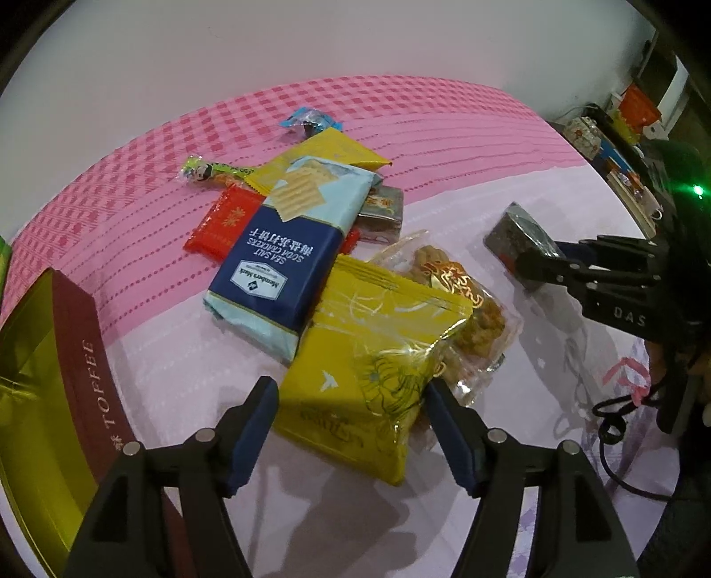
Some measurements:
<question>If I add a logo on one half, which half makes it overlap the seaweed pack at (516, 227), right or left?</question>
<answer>right</answer>
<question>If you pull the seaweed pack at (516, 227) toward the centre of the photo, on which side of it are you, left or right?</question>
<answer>left</answer>
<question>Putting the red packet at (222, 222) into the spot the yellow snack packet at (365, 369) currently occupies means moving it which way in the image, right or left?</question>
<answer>right</answer>
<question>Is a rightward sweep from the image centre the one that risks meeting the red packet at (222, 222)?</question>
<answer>no</answer>
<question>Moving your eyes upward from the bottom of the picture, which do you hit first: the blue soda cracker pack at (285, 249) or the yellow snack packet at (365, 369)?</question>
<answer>the yellow snack packet</answer>
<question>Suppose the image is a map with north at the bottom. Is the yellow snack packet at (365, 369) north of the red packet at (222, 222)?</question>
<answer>yes</answer>
